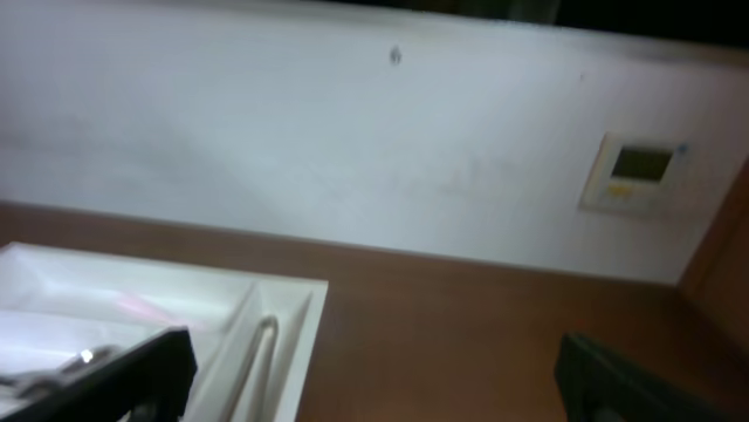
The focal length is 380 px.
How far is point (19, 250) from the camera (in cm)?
50.2
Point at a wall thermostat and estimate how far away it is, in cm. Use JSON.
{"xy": [638, 164], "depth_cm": 59.8}
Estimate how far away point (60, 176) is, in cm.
68.8
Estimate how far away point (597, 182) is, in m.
0.61
